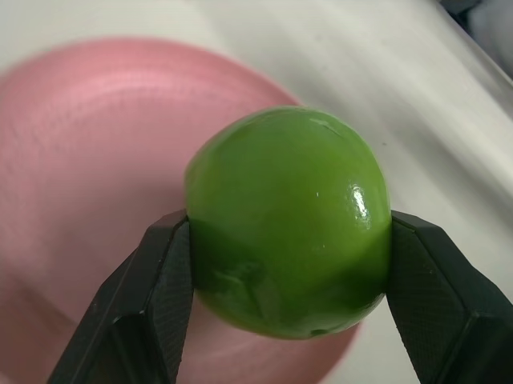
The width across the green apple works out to 56 millimetres.
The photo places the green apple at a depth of 79 millimetres.
